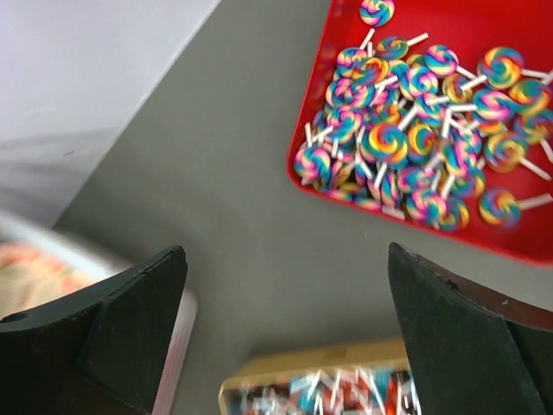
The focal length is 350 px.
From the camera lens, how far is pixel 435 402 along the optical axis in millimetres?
100

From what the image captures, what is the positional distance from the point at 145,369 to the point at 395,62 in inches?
9.89

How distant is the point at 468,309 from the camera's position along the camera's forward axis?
0.265 feet

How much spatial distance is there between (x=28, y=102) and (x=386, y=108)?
291 mm

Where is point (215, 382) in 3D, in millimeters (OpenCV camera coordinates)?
(-60, 173, 342)

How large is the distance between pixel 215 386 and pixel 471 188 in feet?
0.961

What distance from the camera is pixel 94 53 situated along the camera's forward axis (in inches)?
11.67

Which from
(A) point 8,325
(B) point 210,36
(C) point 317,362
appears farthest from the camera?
(B) point 210,36

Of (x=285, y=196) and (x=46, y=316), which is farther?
(x=285, y=196)

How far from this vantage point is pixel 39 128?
0.319 m

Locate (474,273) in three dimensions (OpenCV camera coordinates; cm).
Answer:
(14.6, 4.9, 25.2)

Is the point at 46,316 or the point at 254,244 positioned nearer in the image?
the point at 46,316

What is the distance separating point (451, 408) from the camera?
0.295 feet

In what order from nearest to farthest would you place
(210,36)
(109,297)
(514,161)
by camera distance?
(109,297) < (514,161) < (210,36)

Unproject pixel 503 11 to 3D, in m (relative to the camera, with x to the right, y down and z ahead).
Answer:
(0.160, -0.138, 0.240)

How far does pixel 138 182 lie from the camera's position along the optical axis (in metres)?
0.376

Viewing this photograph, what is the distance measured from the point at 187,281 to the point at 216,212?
7.8 cm

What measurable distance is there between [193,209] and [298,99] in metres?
0.146

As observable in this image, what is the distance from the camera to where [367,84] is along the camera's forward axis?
0.829 ft

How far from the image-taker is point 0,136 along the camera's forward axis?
301mm

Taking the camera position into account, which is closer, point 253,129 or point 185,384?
point 253,129

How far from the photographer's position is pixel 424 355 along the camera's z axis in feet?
0.354

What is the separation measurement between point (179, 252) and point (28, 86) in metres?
0.242
